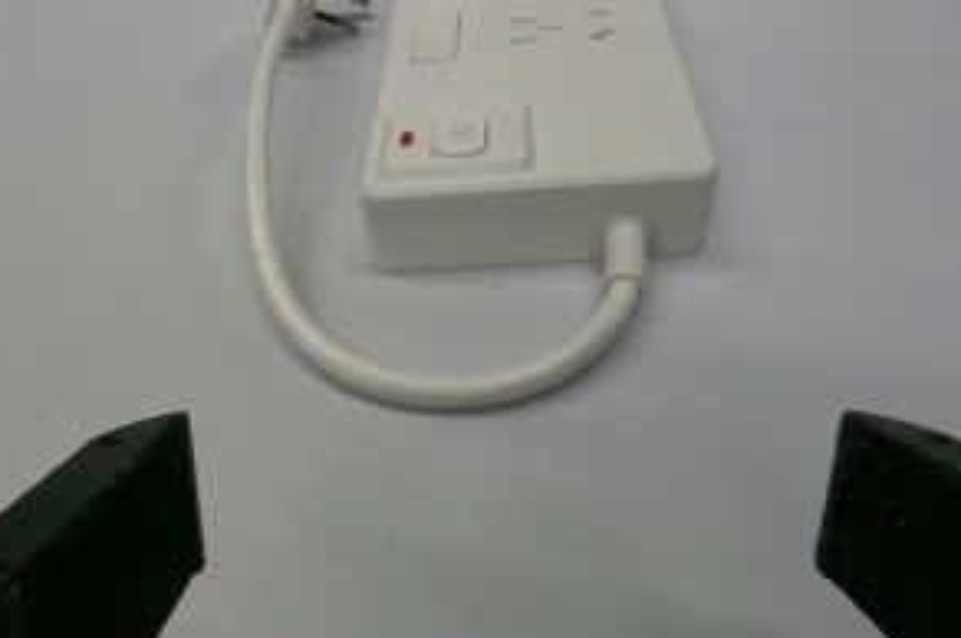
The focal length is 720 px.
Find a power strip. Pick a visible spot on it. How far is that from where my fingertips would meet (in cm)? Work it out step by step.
Where the fingertips would meet: at (499, 435), depth ~ 11.2 cm
Power strip: at (538, 136), depth ~ 18.1 cm
Forward = object depth - fingertip depth = 18.1 - 11.2 = 6.9 cm
Right of the fingertips ~ 1.5 cm
Down from the fingertips ~ -7.2 cm
Straight-line distance = sqrt(forward**2 + right**2 + down**2) = sqrt(6.9**2 + 1.5**2 + (-7.2)**2) = 10.1 cm
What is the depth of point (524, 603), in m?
0.132
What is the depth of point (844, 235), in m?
0.182
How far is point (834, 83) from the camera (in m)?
0.224
